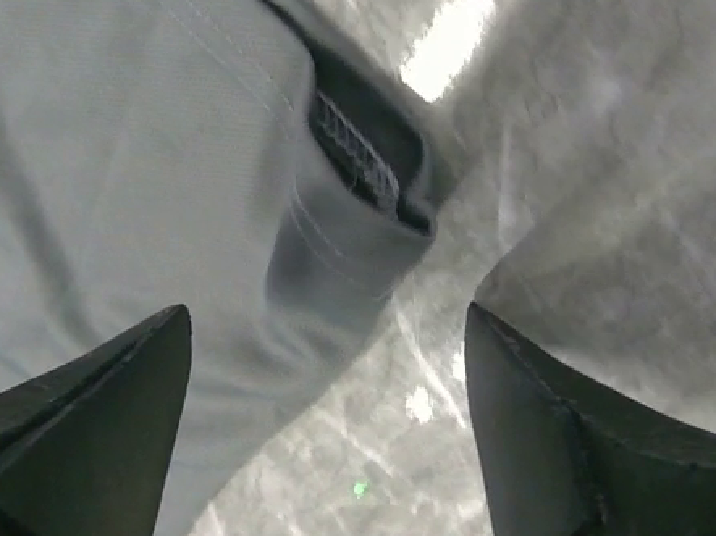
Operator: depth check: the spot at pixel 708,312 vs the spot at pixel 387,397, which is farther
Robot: the spot at pixel 387,397
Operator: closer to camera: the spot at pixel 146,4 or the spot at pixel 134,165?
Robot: the spot at pixel 146,4
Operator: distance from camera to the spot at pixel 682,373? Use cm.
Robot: 13.4 centimeters
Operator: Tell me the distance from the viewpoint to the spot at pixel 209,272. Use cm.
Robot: 18.6 centimeters
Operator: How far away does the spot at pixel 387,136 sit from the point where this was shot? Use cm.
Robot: 13.7 centimeters
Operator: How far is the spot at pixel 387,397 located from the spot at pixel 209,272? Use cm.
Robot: 6.3 centimeters
